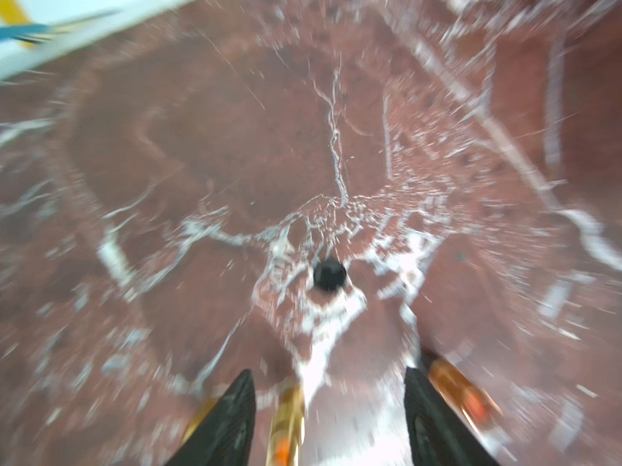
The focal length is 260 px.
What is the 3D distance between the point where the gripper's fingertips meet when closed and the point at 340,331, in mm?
102

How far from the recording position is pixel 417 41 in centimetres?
21.7

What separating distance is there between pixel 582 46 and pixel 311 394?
1.179ft

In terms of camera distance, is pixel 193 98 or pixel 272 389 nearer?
pixel 272 389

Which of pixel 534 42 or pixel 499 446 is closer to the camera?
pixel 499 446

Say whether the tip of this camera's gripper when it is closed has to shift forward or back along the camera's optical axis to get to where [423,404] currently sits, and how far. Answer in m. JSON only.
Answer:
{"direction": "back", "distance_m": 0.021}

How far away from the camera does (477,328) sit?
7.53 inches

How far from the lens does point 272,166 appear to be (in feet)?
0.685

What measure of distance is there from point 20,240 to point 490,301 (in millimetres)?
355

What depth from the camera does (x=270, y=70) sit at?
217 mm

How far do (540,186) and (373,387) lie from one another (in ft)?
0.664

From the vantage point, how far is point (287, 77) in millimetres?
216

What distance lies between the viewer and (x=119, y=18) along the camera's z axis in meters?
0.232

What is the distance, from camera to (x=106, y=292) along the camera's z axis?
202 millimetres

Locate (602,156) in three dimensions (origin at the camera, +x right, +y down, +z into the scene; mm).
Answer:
(248, -61, 203)

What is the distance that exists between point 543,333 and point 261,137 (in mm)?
264

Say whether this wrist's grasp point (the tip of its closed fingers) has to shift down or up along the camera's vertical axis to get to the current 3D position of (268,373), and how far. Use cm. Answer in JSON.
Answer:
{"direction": "down", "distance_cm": 4.5}

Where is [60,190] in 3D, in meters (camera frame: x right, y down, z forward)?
(-0.187, -0.030, 0.211)

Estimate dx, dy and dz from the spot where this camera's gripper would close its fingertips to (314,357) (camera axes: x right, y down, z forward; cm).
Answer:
(-0.4, 3.6, 9.7)

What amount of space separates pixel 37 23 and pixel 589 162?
47.3cm

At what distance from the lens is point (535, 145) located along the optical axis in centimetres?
20.5

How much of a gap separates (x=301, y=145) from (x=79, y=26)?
0.216 metres

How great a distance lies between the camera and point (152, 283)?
0.661ft

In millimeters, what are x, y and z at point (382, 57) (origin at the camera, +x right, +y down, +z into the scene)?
(61, -140, 216)
